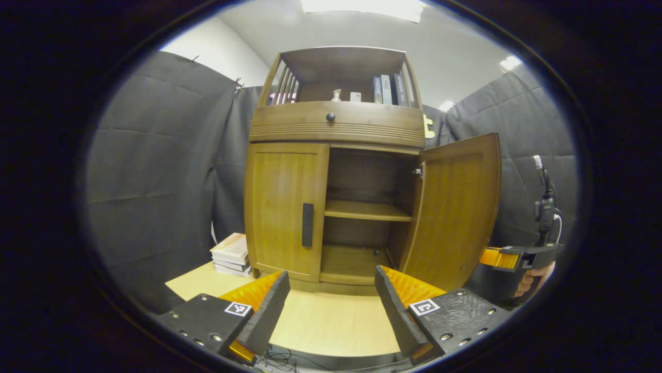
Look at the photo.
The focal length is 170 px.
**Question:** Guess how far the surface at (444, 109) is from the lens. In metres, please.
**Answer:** Around 1.059 metres.

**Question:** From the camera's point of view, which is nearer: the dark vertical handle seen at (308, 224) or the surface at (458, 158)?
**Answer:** The surface at (458, 158).

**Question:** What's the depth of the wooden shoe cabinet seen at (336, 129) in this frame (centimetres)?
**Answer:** Around 48.7 centimetres.

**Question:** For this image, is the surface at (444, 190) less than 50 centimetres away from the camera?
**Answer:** Yes.

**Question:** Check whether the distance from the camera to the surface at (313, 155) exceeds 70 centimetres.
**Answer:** No.

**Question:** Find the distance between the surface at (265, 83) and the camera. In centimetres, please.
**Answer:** Around 53.5 centimetres.

